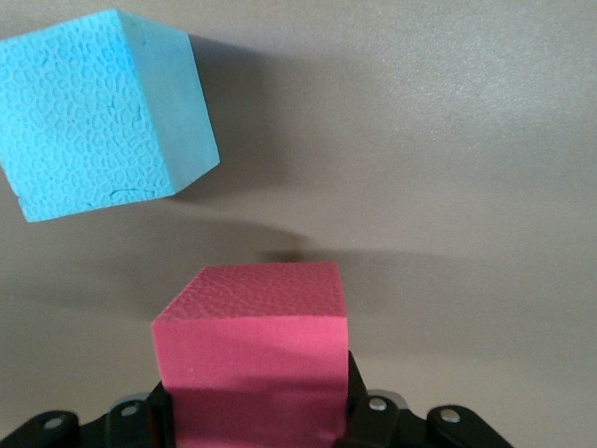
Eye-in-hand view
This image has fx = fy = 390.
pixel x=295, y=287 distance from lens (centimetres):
13.3
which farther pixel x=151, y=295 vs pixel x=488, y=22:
pixel x=151, y=295
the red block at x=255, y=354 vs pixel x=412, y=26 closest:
red block at x=255, y=354
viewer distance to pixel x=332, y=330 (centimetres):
10.7
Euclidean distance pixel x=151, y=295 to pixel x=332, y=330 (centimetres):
14.5
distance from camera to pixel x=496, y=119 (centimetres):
17.3
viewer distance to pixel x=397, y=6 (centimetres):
16.0
